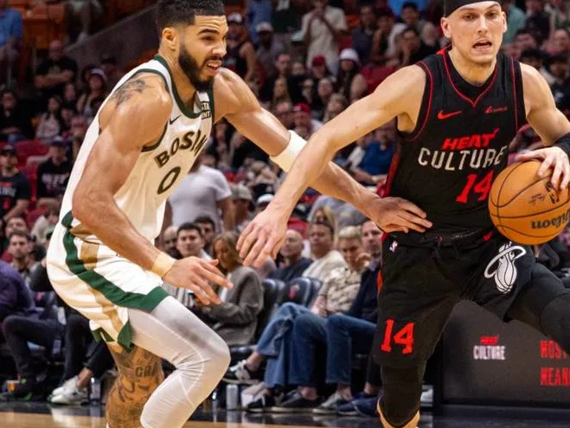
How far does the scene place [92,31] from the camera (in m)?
21.8

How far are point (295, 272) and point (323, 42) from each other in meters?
6.83

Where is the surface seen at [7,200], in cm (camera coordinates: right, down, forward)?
(-306, -15, 1650)

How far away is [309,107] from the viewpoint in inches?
645

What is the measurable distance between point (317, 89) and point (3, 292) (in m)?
5.13

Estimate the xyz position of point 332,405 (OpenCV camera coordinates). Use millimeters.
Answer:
(344, 1382, 10731)

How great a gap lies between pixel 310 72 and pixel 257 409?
22.2 feet

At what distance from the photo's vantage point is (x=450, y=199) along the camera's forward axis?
522 centimetres

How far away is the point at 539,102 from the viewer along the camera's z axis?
208 inches

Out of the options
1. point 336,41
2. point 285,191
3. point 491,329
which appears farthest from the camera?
point 336,41

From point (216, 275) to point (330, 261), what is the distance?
6991mm

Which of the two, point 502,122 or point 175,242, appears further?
point 175,242

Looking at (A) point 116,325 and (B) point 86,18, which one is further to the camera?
(B) point 86,18

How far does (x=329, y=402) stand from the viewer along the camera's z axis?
35.3 ft

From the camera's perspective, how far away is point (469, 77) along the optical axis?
5168 millimetres

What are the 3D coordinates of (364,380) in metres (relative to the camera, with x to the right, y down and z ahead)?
(0.59, 1.24, 11.02)

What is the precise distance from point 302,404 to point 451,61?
20.1ft

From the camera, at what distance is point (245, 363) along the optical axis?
37.0 ft

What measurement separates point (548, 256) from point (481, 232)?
8.56 feet

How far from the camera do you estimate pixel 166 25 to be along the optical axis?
503 centimetres

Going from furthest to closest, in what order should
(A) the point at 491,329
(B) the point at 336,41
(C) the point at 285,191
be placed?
(B) the point at 336,41 > (A) the point at 491,329 > (C) the point at 285,191

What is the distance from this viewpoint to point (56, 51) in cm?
2045

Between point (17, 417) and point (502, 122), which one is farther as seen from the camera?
point (17, 417)
